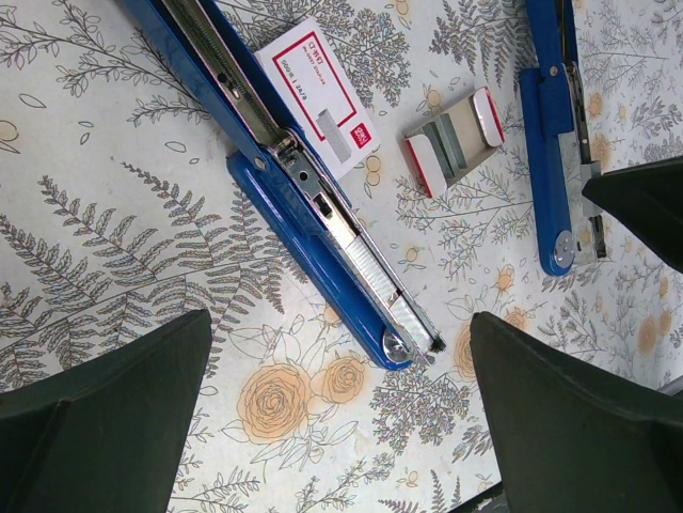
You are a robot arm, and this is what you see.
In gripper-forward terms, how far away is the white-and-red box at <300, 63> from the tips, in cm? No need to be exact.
12cm
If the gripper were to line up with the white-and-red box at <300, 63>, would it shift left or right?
Left
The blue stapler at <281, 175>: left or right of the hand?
Left
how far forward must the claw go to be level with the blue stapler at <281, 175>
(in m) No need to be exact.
0.07m
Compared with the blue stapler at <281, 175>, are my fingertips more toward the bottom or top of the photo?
Bottom
